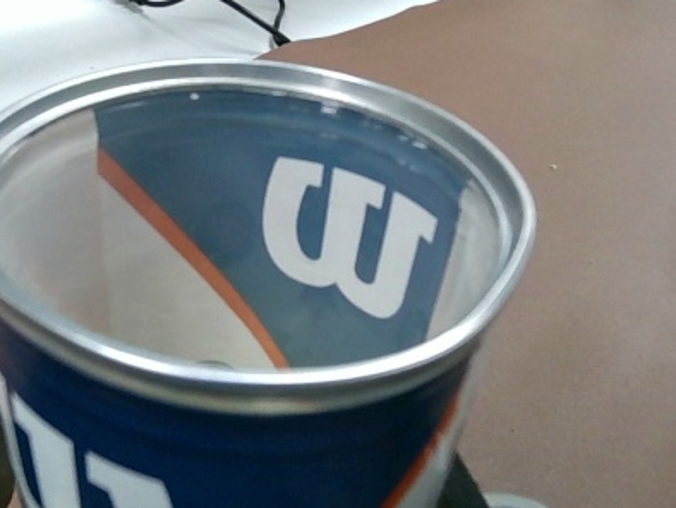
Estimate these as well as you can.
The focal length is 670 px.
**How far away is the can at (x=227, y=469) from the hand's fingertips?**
8.5 cm, roughly.

